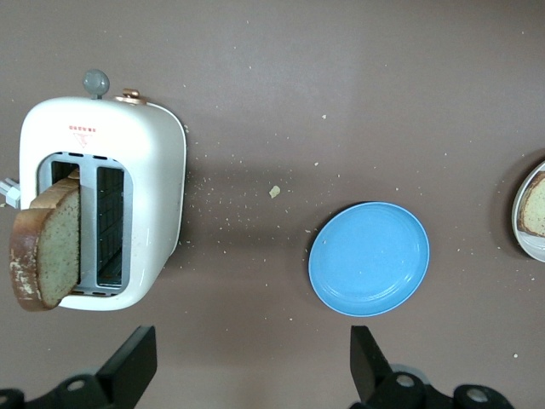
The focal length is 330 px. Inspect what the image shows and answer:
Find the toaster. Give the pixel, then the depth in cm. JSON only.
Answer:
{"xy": [146, 170], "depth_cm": 32.1}

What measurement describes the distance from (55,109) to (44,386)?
50.3 cm

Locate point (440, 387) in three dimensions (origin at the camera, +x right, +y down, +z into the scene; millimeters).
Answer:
(322, 348, 636)

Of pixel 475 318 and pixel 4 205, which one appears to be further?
pixel 475 318

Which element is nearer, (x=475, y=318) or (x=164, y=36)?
(x=164, y=36)

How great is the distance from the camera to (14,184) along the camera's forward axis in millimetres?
447

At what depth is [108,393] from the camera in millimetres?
110

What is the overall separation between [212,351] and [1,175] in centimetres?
41.6

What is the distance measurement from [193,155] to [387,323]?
1.434ft

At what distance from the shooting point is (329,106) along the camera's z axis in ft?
1.563

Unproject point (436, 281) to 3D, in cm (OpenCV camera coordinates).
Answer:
(28.1, 12.8, 57.2)

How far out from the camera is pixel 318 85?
46.7 cm

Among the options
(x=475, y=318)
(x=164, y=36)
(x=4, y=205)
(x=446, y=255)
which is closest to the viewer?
(x=164, y=36)

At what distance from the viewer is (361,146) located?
49.6cm

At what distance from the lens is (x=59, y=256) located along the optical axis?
11.67 inches

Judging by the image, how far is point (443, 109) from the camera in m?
0.493

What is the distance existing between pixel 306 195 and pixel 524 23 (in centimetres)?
39.7

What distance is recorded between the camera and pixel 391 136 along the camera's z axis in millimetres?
496
